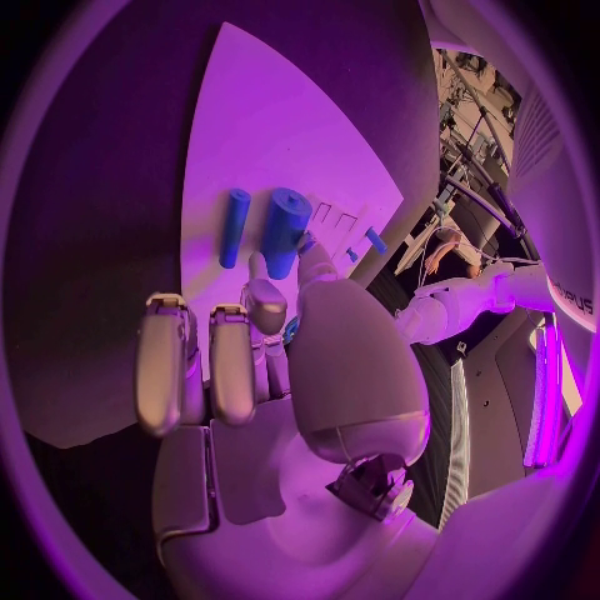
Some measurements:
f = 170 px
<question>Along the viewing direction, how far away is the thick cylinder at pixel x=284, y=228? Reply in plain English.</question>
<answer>That's 11.7 cm.</answer>
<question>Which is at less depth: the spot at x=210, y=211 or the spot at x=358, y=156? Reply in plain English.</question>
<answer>The spot at x=210, y=211 is closest.</answer>
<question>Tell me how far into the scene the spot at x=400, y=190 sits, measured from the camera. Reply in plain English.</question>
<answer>Approximately 26.1 cm.</answer>
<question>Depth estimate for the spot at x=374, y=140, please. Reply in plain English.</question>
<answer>Depth: 13.9 cm.</answer>
